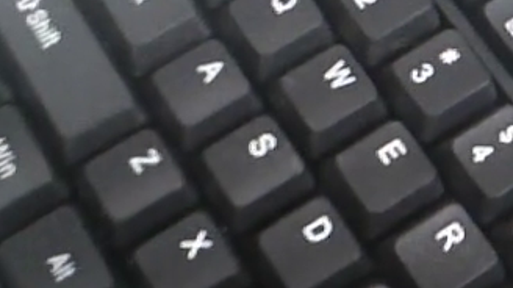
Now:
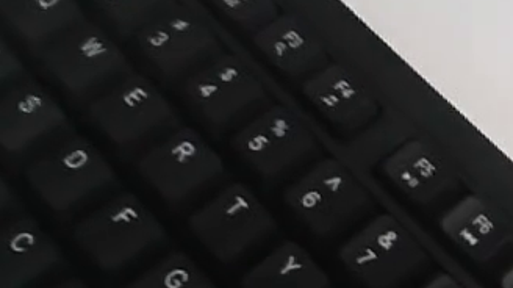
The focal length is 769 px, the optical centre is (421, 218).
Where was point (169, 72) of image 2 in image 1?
[431, 119]
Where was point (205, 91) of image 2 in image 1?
[476, 151]
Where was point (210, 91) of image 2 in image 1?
[482, 151]
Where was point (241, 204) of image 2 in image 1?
out of view
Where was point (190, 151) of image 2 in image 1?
[454, 233]
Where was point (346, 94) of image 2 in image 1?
out of view
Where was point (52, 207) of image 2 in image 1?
out of view
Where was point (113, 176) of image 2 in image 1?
[357, 255]
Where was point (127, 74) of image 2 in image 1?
[378, 115]
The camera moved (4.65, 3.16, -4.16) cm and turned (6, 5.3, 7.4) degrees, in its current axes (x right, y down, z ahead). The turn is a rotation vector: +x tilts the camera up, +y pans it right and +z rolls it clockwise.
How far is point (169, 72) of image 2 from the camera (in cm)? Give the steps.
Match in image 1: (431, 119)
Lens distortion: small
Without the rotation = (431, 119) rotated by (-6, -5.3, -7.4) degrees = (352, 204)
Parallax in x = 352 - 169 = 183 px
Pixels from centre = 352 - 421 = -69 px
Depth = (focal length * move right - pixels from centre * move ahead) / parallax = (769 * 4.65 - (-69) * (-4.16)) / 183 = (3575.85 - 287.04) / 183 = 3288.81 / 183 = 18.0 cm
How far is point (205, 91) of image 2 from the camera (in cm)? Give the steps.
Match in image 1: (476, 151)
Lens distortion: small
Without the rotation = (476, 151) rotated by (-6, -5.3, -7.4) degrees = (401, 230)
Parallax in x = 401 - 205 = 196 px
Pixels from centre = 401 - 421 = -20 px
Depth = (focal length * move right - pixels from centre * move ahead) / parallax = (769 * 4.65 - (-20) * (-4.16)) / 196 = (3575.85 - 83.2) / 196 = 3492.65 / 196 = 17.8 cm
